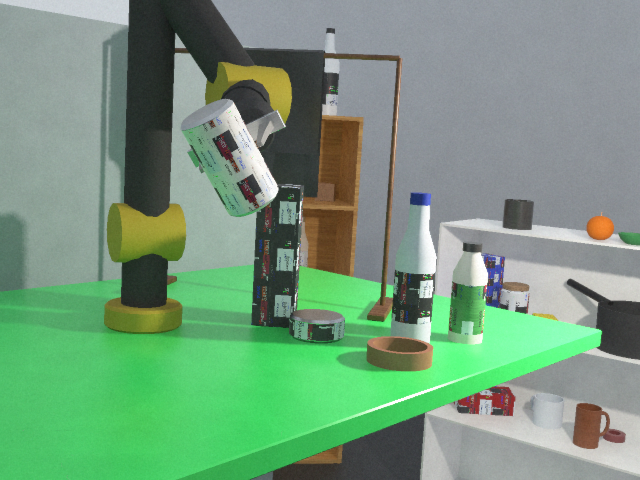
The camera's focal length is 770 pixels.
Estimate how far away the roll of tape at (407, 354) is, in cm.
104.2
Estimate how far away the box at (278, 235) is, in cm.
122.5
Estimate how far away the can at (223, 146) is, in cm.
86.2
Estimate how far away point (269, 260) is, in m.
1.210
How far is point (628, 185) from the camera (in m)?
4.362
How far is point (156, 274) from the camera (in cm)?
115.4
